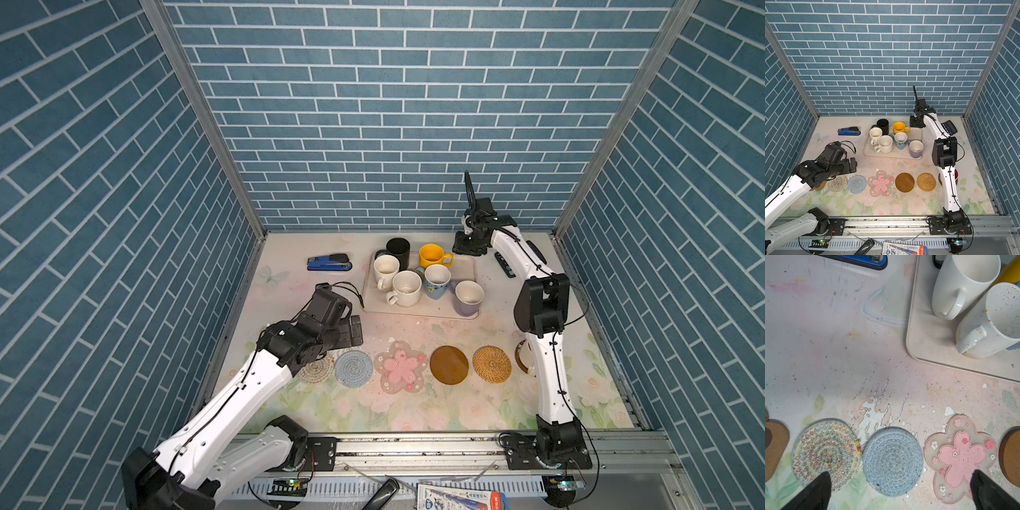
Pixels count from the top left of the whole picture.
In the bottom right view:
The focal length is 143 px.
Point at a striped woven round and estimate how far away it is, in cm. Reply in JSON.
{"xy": [825, 454], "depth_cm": 23.2}
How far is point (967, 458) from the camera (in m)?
0.28
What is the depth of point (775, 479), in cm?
21.5
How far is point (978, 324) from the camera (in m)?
0.23
